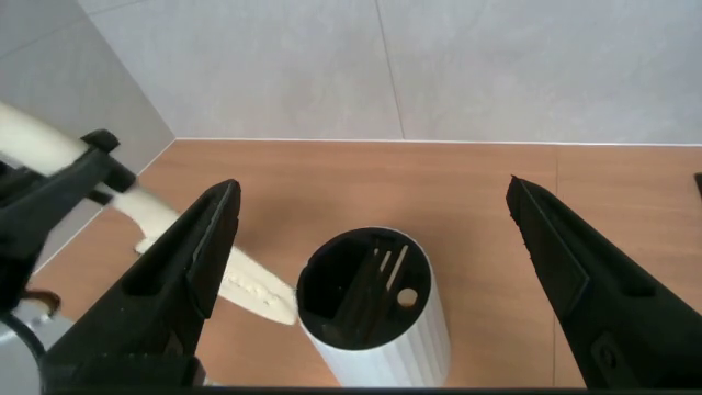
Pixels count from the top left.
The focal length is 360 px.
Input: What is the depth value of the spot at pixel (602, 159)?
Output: 64.0 cm
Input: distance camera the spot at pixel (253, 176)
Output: 94.5 cm
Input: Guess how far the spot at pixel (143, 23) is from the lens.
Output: 83.8 cm
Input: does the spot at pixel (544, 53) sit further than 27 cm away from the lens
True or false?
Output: True
